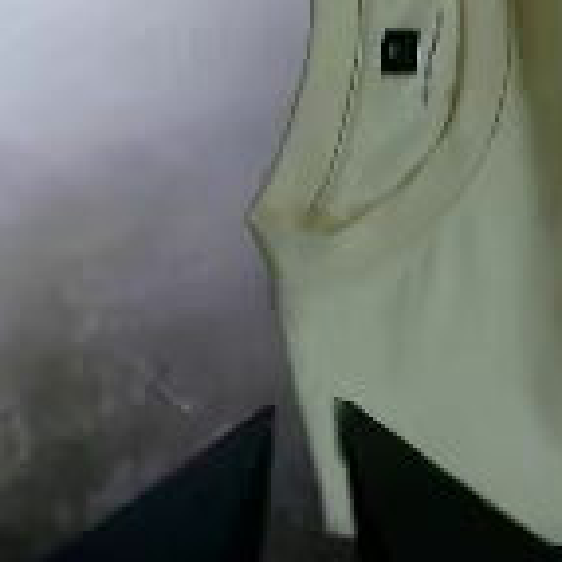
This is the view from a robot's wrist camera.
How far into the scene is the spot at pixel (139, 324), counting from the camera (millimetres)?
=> about 360 mm
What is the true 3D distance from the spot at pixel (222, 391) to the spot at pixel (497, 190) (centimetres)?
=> about 15.0 cm
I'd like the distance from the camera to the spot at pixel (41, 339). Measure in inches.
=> about 13.5 in
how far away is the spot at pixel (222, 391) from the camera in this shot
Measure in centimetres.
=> about 38.1 cm
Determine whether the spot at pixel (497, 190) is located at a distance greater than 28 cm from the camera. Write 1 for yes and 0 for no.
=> 1
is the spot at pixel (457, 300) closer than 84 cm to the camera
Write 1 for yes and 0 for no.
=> 1
